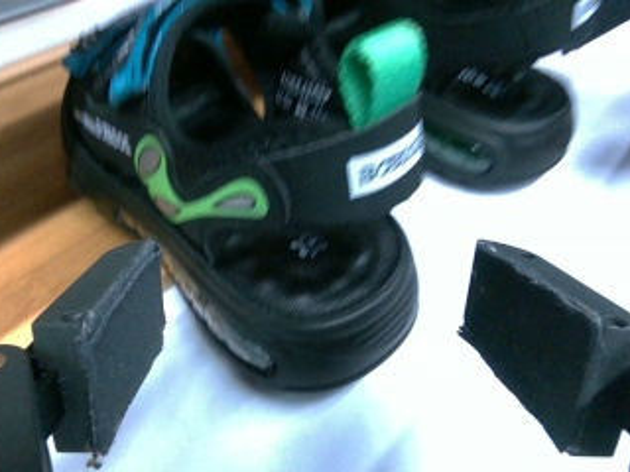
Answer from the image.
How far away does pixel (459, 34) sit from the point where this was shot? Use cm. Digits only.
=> 16.9
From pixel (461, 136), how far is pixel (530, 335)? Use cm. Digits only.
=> 12.9
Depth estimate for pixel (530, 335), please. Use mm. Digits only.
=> 82
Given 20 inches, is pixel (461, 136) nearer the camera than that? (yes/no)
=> yes
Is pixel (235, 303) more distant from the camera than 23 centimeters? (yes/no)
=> no
